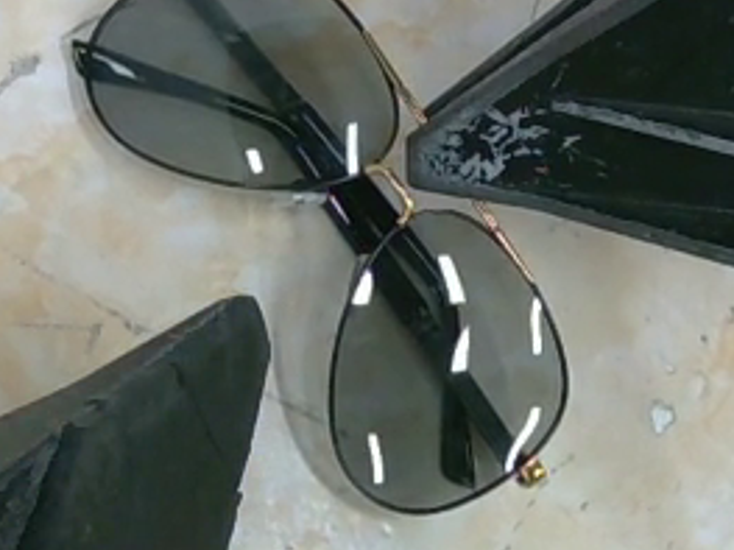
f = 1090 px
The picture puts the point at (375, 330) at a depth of 252 mm.
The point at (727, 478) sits 292 mm from the camera.
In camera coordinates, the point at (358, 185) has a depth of 260 mm.
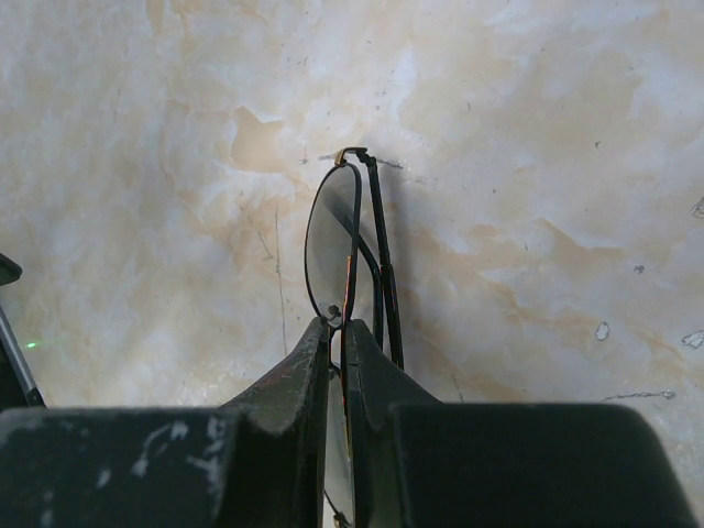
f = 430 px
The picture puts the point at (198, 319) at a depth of 224 mm.
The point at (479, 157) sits 157 mm from the camera.
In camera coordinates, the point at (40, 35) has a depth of 297 mm.
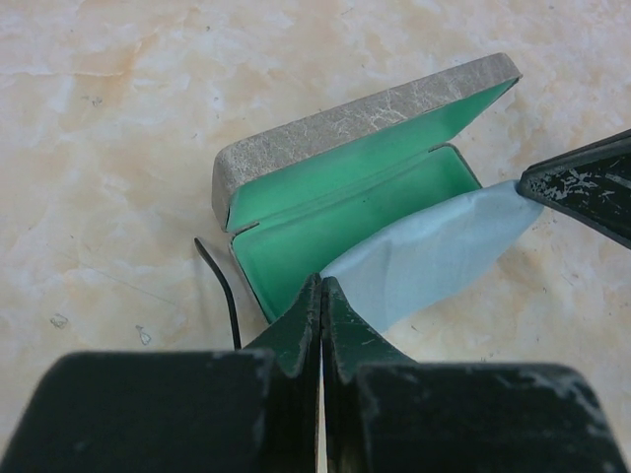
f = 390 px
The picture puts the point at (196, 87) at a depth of 234 mm.
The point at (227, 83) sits 240 mm from the camera.
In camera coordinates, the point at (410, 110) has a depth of 162 mm.
